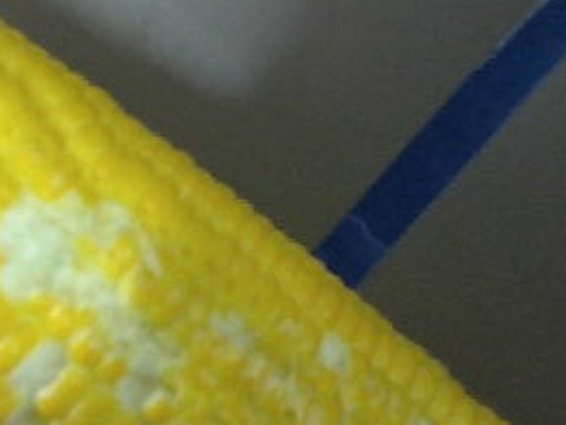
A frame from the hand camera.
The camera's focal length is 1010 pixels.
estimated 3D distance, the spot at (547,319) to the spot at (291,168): 5cm.
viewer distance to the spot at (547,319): 18cm.
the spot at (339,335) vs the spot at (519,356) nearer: The spot at (339,335).
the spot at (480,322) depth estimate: 18cm.
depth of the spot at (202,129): 17cm.
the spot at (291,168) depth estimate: 17cm.
